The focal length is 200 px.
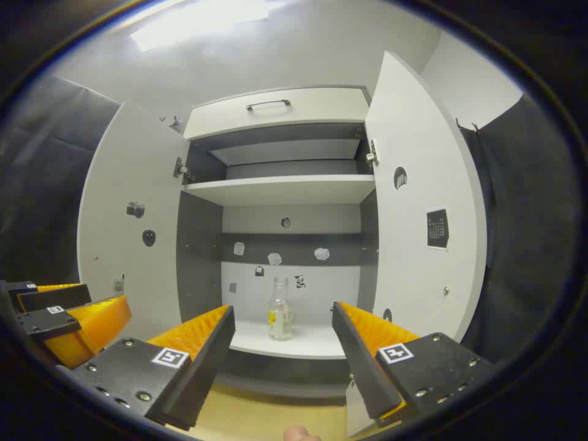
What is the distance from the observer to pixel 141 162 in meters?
0.294

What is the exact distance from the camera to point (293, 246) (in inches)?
28.60

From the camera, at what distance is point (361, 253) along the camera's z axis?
673 millimetres

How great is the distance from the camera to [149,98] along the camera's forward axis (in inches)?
26.81

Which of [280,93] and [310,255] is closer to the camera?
[280,93]

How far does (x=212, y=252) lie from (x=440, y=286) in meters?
0.676

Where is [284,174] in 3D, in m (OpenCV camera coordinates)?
(-0.034, -0.194, 0.718)

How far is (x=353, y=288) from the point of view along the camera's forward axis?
68.1 centimetres

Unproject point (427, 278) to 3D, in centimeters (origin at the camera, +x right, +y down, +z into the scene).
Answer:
(16.1, 7.7, 18.5)

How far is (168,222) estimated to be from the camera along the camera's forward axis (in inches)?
15.85

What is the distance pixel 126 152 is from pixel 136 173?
2.13 inches

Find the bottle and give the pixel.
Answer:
[279,309]

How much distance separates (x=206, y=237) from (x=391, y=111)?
64.3cm

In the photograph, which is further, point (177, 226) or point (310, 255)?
point (310, 255)

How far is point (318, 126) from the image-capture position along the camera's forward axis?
438 mm

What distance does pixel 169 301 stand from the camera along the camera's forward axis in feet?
1.236

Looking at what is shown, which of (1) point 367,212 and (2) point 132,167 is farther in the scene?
(1) point 367,212

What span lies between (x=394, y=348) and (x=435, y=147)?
0.710 feet
